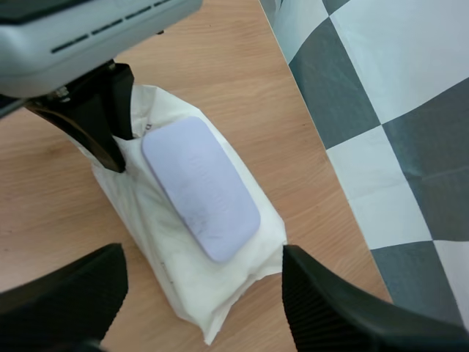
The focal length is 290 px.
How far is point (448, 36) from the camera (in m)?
0.28
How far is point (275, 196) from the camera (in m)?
0.35
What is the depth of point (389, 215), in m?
0.38
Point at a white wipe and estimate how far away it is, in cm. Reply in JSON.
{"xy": [202, 287], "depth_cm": 21.7}
